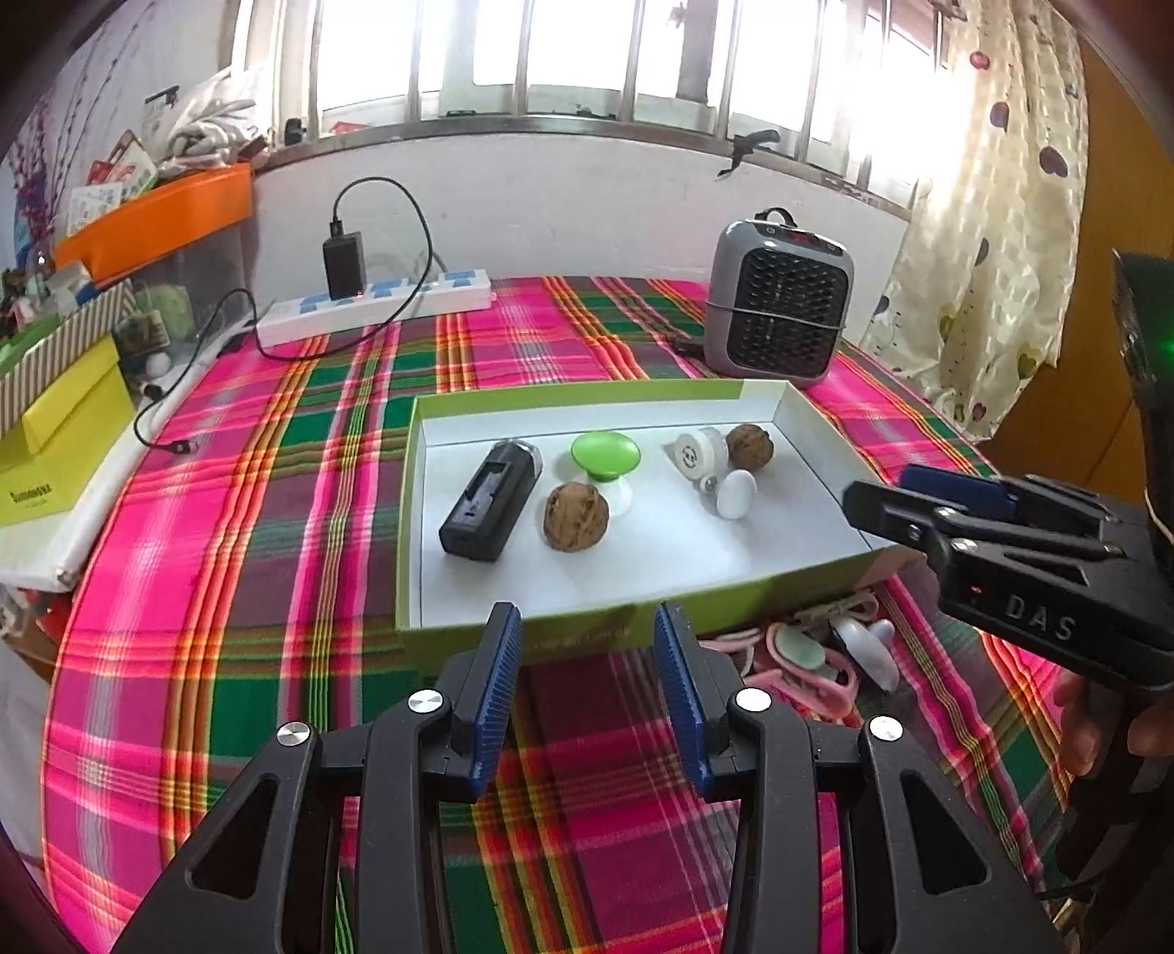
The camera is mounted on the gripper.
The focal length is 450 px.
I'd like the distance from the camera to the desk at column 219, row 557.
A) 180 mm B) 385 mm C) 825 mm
A) 180 mm
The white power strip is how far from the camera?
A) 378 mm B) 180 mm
A) 378 mm
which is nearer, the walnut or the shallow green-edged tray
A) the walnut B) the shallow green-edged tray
B) the shallow green-edged tray
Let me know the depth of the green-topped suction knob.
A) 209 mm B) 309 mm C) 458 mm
A) 209 mm
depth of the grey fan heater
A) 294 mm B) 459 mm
A) 294 mm
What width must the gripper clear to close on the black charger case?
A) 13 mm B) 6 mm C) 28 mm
C) 28 mm
